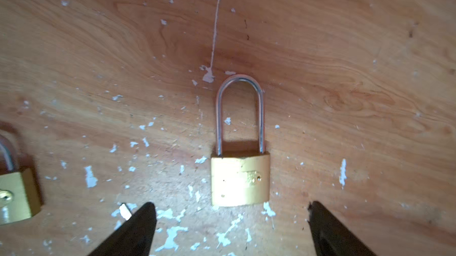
- approach-axis distance from fingertips to the long-shackle padlock seen at (240, 180): 55 mm
- the long-shackle padlock seen at (240, 180) lateral side vs the fingertips: right
